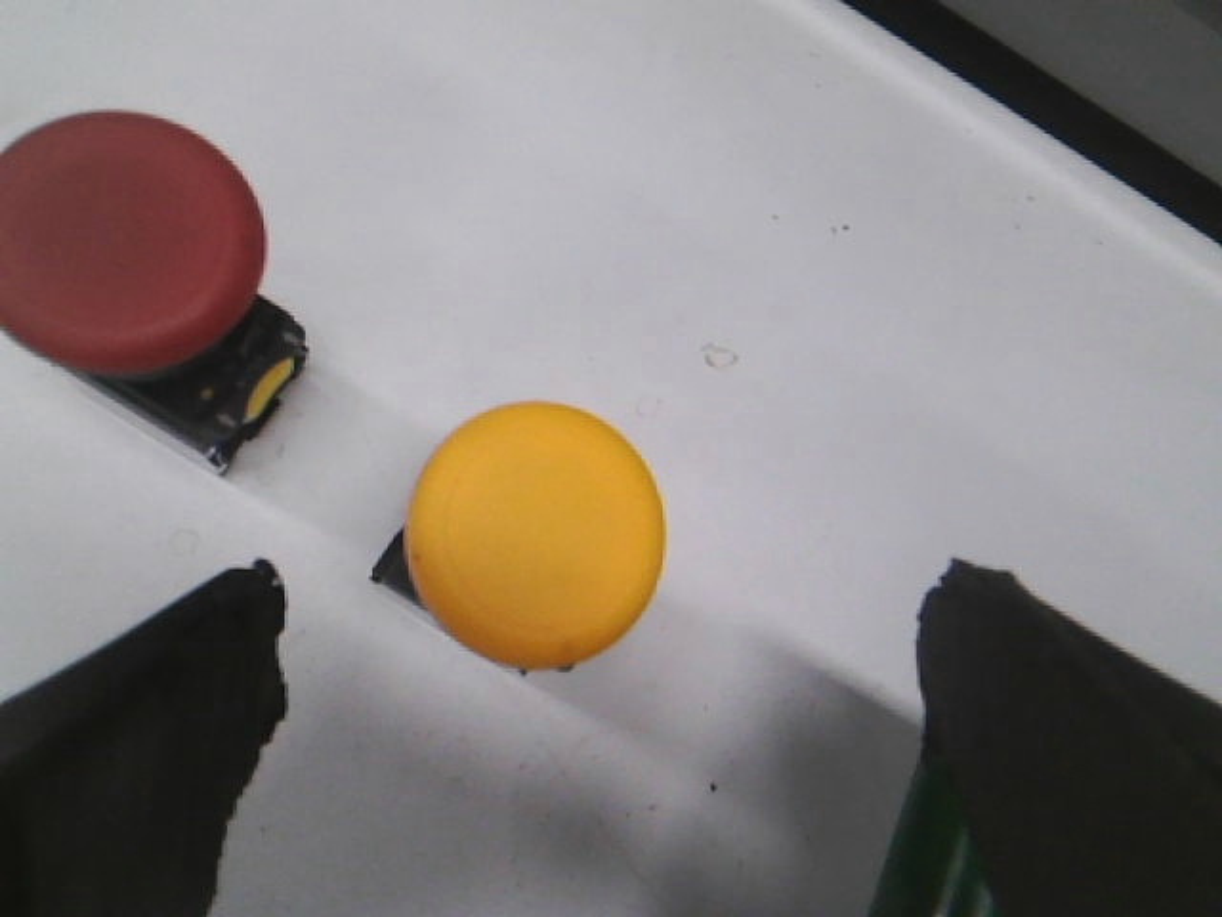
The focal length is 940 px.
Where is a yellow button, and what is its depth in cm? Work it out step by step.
Location: (537, 526)
Edges: (443, 442), (628, 627)
Apparent size = sqrt((628 - 443)^2 + (627 - 442)^2) = 262 px
Actual size ≈ 3.8 cm
Depth = focal length * actual size / apparent size = 940 * 3.8 / 262 = 13.6 cm
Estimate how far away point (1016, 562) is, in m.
0.24
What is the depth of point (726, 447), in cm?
22.9
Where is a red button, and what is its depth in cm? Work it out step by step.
Location: (134, 243)
Edges: (132, 113), (132, 373)
Apparent size = 373 - 113 = 260 px
Actual size ≈ 3.8 cm
Depth = focal length * actual size / apparent size = 940 * 3.8 / 260 = 13.7 cm
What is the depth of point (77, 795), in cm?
7.1
